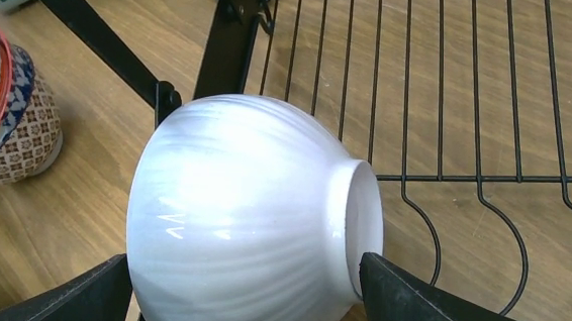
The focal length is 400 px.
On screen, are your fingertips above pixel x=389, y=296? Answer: Yep
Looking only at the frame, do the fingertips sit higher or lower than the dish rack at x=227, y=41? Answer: Lower
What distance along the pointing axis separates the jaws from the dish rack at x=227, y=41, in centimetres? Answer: 14
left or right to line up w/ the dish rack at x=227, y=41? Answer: left
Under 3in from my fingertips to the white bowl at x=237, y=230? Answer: Yep
